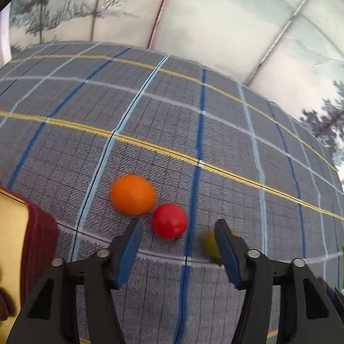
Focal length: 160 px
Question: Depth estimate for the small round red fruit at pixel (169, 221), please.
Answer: 0.127 m

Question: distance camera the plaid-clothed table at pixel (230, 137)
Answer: 0.239 m

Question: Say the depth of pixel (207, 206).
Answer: 0.170 m

